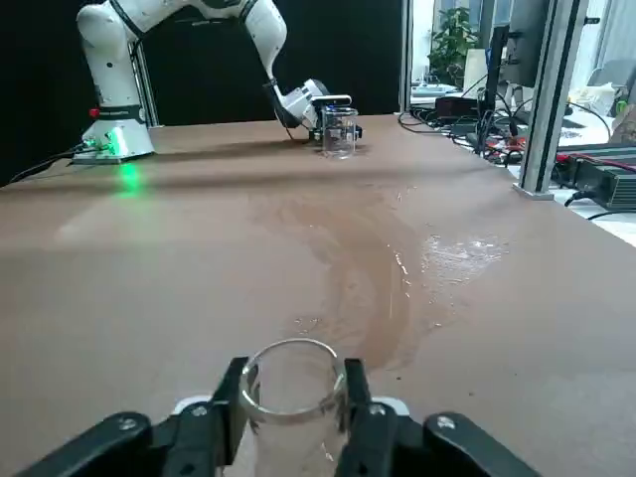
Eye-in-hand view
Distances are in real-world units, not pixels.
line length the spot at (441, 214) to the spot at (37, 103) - 49 inches
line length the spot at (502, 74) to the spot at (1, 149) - 65 inches
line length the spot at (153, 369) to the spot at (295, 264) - 9 inches
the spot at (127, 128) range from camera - 43 inches
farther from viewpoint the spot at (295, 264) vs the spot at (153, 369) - the spot at (295, 264)
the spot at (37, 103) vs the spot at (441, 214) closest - the spot at (441, 214)
